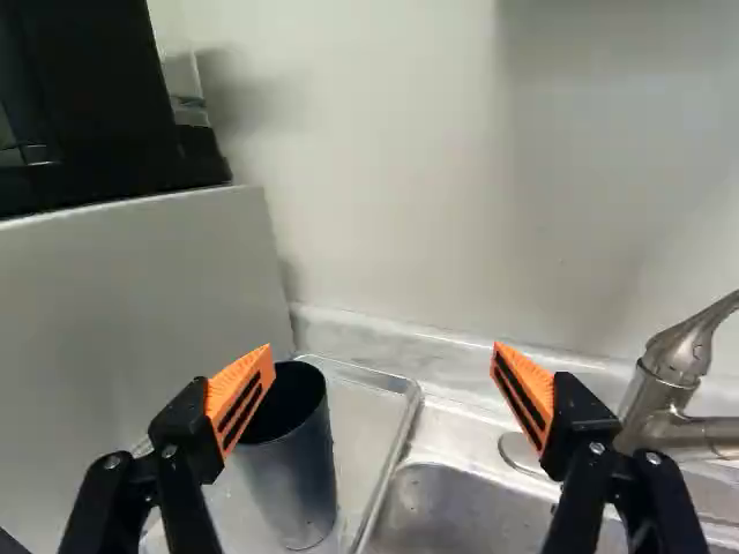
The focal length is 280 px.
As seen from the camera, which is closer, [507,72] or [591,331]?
[507,72]

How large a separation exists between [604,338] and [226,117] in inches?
25.26

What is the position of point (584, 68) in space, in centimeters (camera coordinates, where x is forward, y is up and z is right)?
(26.8, 21.8, 20.5)

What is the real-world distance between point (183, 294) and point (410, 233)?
0.29 meters

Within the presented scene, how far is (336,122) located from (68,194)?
0.29 m

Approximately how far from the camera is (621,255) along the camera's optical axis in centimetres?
32.0

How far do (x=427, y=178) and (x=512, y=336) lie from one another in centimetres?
25.8

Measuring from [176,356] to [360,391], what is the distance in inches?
10.32

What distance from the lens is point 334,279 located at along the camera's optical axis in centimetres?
48.6

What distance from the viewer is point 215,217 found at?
318 mm

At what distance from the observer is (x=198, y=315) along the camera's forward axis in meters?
0.31

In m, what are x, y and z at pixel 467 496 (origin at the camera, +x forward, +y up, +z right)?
(0.341, -0.262, 0.109)

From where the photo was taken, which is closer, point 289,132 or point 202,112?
point 202,112

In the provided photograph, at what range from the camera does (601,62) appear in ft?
0.86

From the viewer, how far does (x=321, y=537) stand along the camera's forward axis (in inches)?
10.58

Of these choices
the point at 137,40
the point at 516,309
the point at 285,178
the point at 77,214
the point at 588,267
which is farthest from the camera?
the point at 285,178

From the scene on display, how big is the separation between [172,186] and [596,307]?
52.4 cm

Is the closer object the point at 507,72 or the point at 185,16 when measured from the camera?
the point at 507,72

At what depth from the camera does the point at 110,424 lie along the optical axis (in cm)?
24.6

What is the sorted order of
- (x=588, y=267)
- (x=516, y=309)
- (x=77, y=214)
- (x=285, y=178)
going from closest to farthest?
(x=77, y=214) → (x=588, y=267) → (x=516, y=309) → (x=285, y=178)

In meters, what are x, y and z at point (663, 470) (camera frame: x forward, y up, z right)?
(0.093, -0.065, 0.100)

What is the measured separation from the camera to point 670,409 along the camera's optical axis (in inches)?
9.59

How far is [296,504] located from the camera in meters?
0.23
